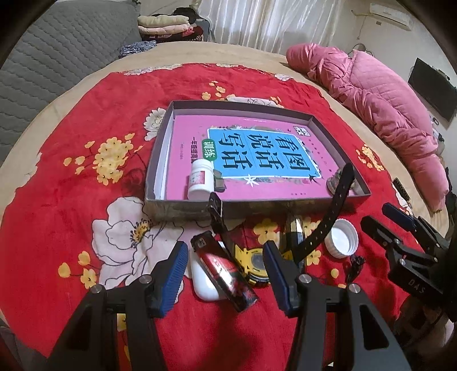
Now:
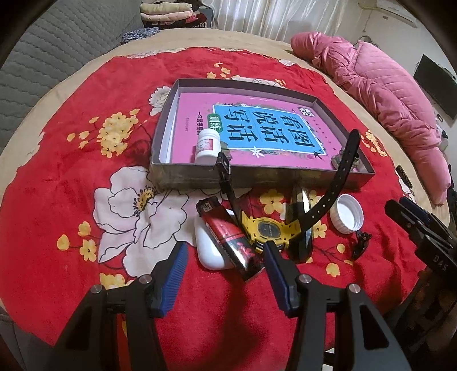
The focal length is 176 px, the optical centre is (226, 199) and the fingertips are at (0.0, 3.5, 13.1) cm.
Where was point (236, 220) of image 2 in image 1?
[229, 255]
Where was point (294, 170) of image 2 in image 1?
[288, 200]
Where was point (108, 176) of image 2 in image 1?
[105, 206]
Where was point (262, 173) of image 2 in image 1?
[256, 204]
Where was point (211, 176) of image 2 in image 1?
[204, 210]
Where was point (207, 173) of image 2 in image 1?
[201, 206]
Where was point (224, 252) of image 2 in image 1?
[218, 286]
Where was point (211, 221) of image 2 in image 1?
[205, 256]
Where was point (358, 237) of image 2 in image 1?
[352, 261]
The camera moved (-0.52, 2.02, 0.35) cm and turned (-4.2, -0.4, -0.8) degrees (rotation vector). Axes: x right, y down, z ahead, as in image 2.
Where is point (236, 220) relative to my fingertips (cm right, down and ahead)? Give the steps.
Same point in image 1: (229, 255)
Lens distortion: too large to triangulate
Estimated depth ≈ 14.9 cm
Right of the camera = (x - centre x) · depth / focal length = (236 - 226) · 14.9 / 176 = 0.8 cm
Down from the camera = (y - centre y) · depth / focal length = (220 - 199) · 14.9 / 176 = 1.8 cm
From the fingertips = (right, down, depth) - fingertips = (0.8, 1.8, 14.9) - (0.0, 3.5, 13.1) = (0.8, -1.7, 1.8) cm
Is that point where the fingertips would close? no
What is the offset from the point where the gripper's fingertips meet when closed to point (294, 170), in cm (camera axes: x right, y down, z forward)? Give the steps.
Same point in image 1: (288, 200)
Lens distortion: too large to triangulate
Estimated depth ≈ 16.8 cm
Right of the camera ≈ 6.9 cm
Down from the camera ≈ -3.0 cm
From the fingertips = (right, down, depth) - fingertips = (6.9, -3.0, 16.8) - (0.0, 3.5, 13.1) = (6.9, -6.5, 3.7) cm
Is that point where the fingertips would close? no
